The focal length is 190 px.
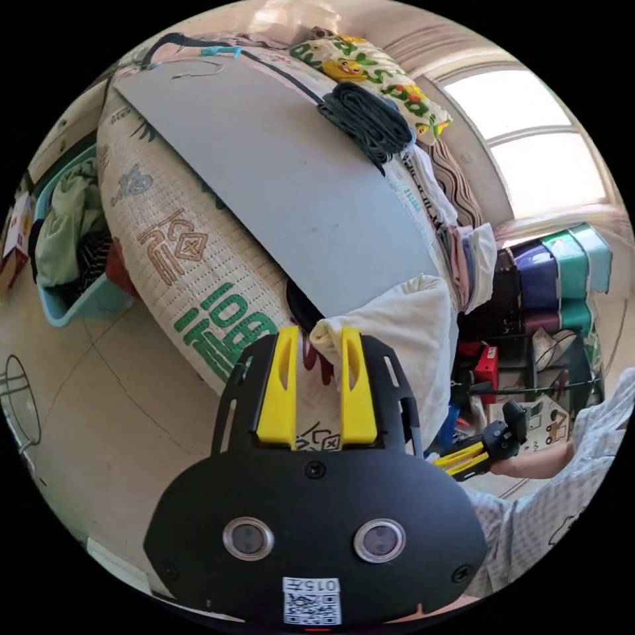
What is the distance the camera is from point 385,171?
45.2 cm

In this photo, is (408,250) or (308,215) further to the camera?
(408,250)

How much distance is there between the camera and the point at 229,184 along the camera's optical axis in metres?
0.188

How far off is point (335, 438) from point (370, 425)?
0.241m

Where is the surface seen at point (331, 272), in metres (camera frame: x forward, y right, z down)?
(0.267, 0.017, -0.076)

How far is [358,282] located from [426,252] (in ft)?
1.259

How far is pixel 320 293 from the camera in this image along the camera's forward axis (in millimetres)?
251

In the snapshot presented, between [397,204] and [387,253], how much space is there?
0.222 meters

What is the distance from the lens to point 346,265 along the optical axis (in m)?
0.286

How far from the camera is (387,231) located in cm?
37.8

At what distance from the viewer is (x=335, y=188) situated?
297 millimetres

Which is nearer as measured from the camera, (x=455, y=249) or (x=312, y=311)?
(x=312, y=311)

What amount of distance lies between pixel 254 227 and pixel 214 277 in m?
0.079

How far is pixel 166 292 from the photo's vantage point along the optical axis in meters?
0.169

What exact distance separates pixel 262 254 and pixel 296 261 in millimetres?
45

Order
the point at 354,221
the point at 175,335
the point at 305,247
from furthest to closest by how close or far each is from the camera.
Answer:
the point at 354,221 > the point at 305,247 > the point at 175,335

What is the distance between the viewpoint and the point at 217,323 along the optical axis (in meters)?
0.192

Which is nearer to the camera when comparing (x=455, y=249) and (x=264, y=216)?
(x=264, y=216)

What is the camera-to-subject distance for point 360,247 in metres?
0.313

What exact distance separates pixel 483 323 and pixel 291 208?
170.3cm

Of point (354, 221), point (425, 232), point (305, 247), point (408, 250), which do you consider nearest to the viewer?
point (305, 247)

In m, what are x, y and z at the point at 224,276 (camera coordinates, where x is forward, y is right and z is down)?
(0.196, -0.111, -0.055)

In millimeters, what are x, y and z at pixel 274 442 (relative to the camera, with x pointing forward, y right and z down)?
(59, -17, 44)
